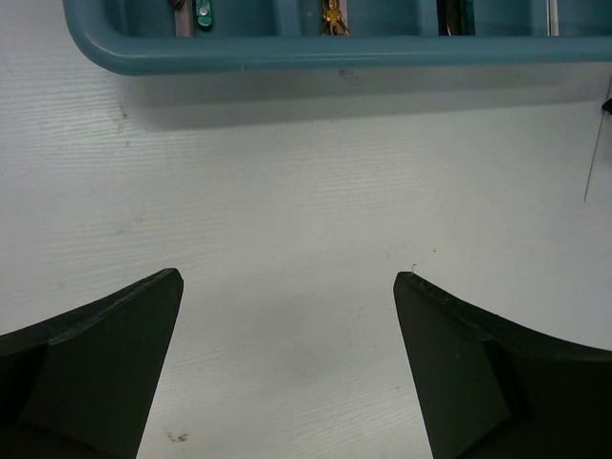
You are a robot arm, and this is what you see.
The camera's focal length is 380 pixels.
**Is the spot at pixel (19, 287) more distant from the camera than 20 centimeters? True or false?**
true

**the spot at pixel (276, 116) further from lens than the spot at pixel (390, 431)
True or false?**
false

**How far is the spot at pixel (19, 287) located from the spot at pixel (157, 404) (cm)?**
14.3

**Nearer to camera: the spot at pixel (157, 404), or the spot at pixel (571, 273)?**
spot at pixel (157, 404)

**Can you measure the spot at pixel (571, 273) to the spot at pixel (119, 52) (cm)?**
51.4

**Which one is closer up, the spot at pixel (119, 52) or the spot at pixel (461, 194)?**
spot at pixel (119, 52)

